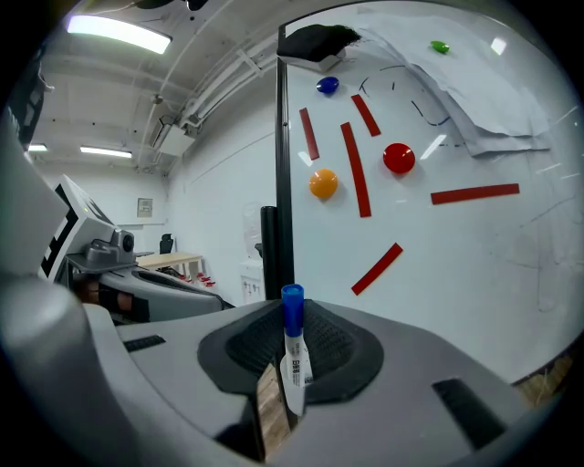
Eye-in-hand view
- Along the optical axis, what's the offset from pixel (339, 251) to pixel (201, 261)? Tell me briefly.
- by 1.93 meters
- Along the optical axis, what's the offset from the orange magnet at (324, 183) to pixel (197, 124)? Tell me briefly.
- by 1.46 meters
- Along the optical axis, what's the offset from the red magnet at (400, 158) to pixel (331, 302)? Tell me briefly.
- by 0.05 meters
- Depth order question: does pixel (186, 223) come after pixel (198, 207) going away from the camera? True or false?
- True.
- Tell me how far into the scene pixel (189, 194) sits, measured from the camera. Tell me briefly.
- Roughly 2.33 meters.
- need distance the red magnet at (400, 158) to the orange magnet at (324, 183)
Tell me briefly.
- That's roughly 0.07 meters.
